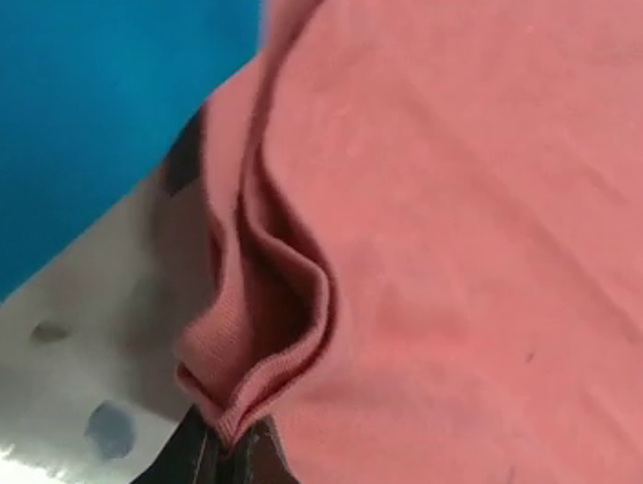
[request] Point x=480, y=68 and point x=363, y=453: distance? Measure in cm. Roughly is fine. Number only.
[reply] 12
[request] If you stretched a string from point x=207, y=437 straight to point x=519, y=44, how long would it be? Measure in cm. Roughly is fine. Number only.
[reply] 17
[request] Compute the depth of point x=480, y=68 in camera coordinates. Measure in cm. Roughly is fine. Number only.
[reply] 23
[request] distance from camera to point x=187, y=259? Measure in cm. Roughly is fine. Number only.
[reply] 18
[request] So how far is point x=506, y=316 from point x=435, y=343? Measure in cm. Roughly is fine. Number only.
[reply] 4
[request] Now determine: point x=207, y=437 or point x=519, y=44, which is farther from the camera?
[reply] point x=519, y=44
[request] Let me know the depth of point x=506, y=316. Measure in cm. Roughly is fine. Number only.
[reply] 25
